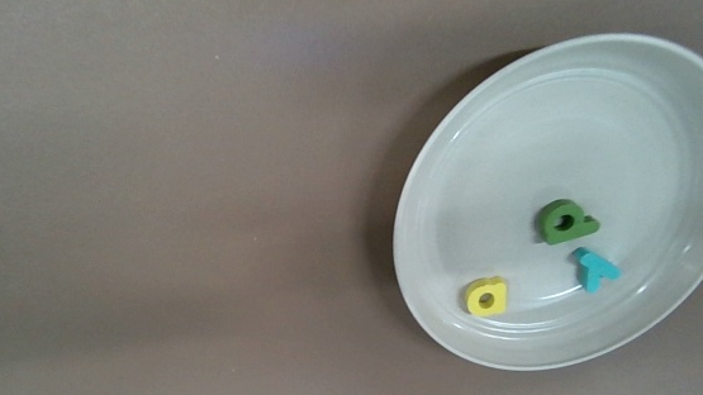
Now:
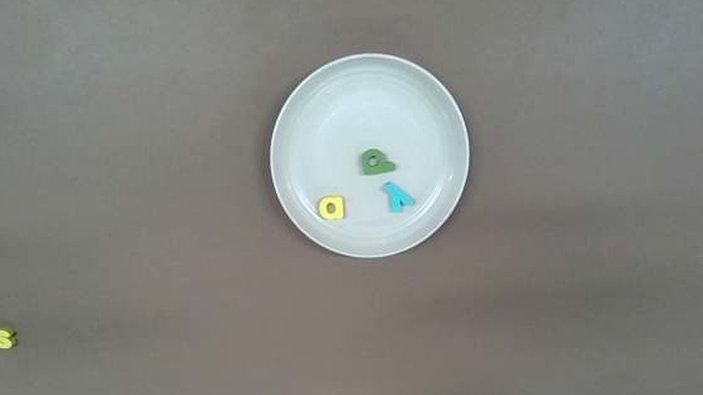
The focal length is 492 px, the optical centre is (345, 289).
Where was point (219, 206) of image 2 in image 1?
[297, 309]
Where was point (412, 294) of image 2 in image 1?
[591, 393]
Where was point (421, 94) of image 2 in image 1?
[674, 102]
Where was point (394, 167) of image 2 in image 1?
[597, 228]
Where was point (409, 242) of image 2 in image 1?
[613, 341]
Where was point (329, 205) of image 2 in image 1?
[485, 296]
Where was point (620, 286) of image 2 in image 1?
out of view
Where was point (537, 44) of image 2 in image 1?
out of view
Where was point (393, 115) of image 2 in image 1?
[609, 142]
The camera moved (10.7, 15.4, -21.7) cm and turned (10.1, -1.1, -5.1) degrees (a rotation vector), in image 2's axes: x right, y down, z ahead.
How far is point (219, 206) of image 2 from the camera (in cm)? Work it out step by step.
In image 1: (297, 309)
Lens distortion: small
With the camera's turn undone = (297, 309) rotated by (-10.1, 1.1, 5.1) degrees = (300, 393)
Disparity in y = 393 - 206 = 187 px
Pixels from centre = 393 - 289 = 104 px
Depth = (focal length * move down - pixels from centre * move ahead) / disparity = (492 * 15.4 - 104 * (-21.7)) / 187 = (7576.8 - (-2256.8)) / 187 = 9833.6 / 187 = 52.6 cm
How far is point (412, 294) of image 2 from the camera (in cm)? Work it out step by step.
In image 1: (591, 393)
Lens distortion: small
With the camera's turn undone = (591, 393) rotated by (-10.1, 1.1, 5.1) degrees = (603, 514)
Disparity in y = 514 - 294 = 220 px
Pixels from centre = 514 - 289 = 225 px
Depth = (focal length * move down - pixels from centre * move ahead) / disparity = (492 * 15.4 - 225 * (-21.7)) / 220 = (7576.8 - (-4882.5)) / 220 = 12459.3 / 220 = 56.6 cm
